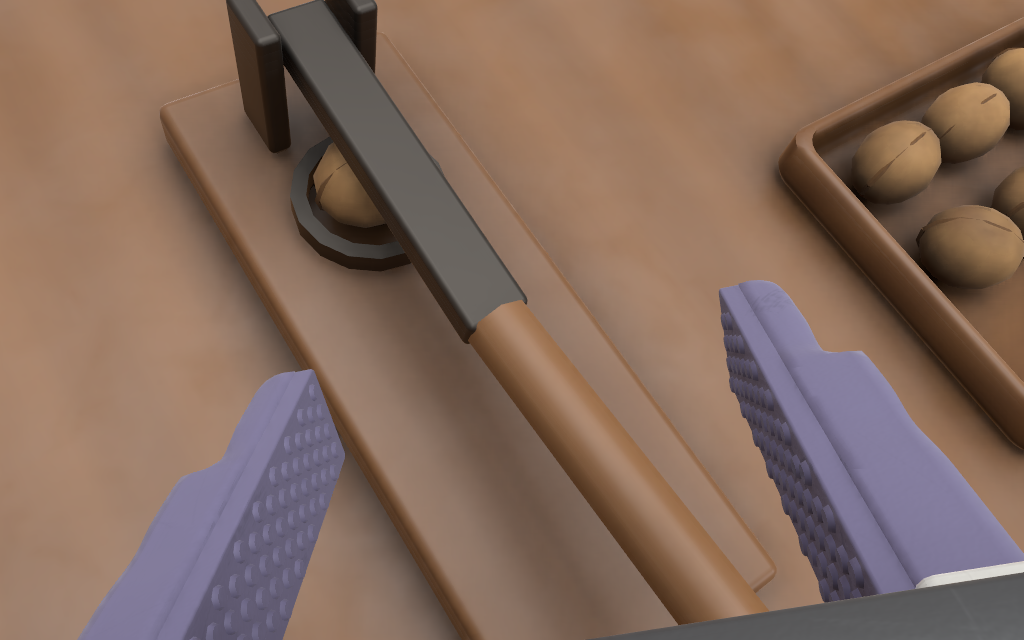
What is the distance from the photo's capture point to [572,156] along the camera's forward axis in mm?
331

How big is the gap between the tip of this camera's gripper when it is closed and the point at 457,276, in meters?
0.082

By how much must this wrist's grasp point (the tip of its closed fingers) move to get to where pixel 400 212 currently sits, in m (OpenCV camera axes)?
(-0.033, -0.040, 0.082)

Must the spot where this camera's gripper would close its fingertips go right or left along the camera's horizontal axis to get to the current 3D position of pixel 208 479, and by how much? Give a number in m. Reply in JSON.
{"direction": "left", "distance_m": 0.047}

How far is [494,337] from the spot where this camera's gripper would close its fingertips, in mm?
69

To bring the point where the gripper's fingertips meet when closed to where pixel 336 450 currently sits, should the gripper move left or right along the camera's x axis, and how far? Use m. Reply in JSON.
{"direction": "left", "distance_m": 0.034}

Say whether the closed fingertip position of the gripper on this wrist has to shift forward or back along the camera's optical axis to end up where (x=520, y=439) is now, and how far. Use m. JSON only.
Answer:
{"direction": "forward", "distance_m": 0.101}

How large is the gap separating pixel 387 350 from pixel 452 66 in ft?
0.464

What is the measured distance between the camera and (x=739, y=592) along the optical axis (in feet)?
0.622

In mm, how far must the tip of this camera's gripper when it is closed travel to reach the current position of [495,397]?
107

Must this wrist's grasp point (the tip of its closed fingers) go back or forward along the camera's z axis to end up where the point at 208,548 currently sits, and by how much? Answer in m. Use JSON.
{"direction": "back", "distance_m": 0.044}

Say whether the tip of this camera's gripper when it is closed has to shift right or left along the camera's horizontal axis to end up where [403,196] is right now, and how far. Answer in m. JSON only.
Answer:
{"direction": "left", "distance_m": 0.033}

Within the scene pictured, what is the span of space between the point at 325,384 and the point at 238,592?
14.6 centimetres

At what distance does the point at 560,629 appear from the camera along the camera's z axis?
23.0 centimetres

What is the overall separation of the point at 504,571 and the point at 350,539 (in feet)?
0.162

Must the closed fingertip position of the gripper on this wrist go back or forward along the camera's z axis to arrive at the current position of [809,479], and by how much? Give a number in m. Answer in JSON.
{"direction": "back", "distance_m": 0.055}

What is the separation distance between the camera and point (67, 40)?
0.315 m

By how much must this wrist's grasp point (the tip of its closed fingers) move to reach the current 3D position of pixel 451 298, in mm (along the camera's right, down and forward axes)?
(-18, -16, 74)

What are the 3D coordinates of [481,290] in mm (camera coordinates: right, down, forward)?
(-8, -8, 229)

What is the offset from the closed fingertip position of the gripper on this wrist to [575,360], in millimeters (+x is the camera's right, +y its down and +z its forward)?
(19, 3, 116)
